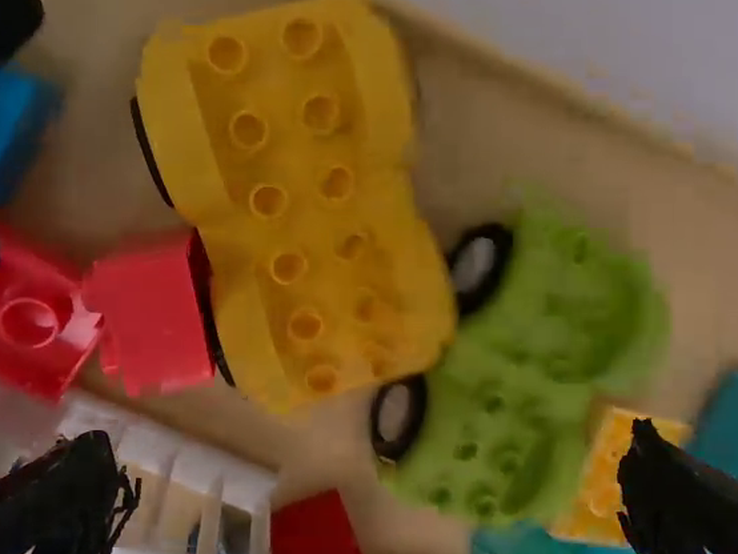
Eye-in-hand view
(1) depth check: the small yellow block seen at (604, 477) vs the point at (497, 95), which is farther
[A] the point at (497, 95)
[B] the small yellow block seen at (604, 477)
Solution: B
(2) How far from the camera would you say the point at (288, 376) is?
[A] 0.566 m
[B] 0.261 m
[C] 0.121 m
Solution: C
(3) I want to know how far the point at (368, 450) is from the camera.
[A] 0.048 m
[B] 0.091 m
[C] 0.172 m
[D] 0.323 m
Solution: C
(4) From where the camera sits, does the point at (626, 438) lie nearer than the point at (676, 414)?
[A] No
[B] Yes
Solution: B
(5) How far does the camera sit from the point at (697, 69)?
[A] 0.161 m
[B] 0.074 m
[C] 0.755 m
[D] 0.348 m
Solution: A
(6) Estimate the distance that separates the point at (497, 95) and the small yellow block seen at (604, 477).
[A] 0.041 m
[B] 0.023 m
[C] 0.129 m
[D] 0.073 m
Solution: C
